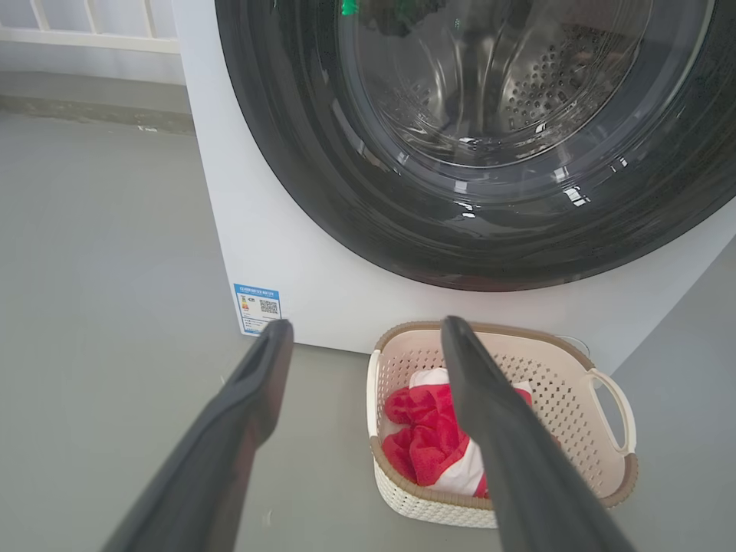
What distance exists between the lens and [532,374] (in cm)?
52.8

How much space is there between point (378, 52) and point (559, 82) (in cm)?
17.6

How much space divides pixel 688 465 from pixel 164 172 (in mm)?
1190

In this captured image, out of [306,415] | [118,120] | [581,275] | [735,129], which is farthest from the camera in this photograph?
[118,120]

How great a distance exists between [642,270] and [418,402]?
29.8 centimetres

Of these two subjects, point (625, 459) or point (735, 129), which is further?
point (625, 459)

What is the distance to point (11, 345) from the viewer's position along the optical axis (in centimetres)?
57.2

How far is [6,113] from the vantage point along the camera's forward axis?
1145 mm

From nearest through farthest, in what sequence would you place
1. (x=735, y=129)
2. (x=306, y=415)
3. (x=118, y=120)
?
(x=735, y=129), (x=306, y=415), (x=118, y=120)

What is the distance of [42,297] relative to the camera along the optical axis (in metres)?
0.64

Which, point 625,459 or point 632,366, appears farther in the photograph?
point 632,366

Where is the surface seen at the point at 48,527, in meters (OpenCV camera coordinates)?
(-0.363, 0.287, 0.410)

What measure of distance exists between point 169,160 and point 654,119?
104.7 cm

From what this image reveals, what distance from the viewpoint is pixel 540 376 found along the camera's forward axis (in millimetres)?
523

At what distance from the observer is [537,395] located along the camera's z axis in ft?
1.74

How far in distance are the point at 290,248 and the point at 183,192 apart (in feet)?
1.84

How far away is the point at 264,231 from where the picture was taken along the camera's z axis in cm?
46.5

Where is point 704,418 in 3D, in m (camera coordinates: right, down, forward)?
(0.532, 0.225, 0.580)

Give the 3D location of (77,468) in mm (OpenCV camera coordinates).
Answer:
(-363, 241, 457)

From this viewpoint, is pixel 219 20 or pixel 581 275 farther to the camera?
pixel 581 275

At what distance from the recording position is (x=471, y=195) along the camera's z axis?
399 millimetres

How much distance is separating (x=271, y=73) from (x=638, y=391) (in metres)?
0.70

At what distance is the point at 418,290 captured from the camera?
494mm
